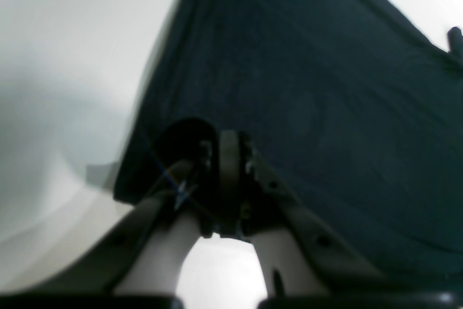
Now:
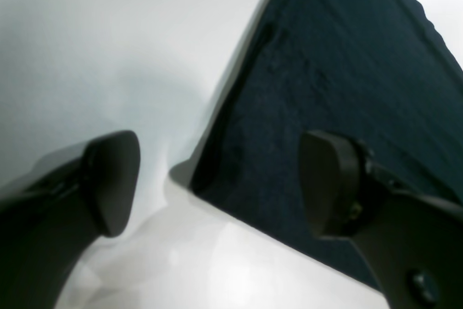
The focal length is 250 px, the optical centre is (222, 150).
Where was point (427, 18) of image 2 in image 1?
out of view
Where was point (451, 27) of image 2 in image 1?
out of view
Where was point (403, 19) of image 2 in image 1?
out of view
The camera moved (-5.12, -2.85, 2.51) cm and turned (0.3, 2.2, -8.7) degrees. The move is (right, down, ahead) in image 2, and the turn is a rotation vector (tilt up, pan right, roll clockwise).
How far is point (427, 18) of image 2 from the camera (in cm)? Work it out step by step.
Same point in image 1: out of view, so can't triangulate
Estimated depth ~ 30.9 cm
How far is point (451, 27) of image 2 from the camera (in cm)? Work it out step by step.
Same point in image 1: out of view, so can't triangulate
Estimated depth ~ 34.2 cm
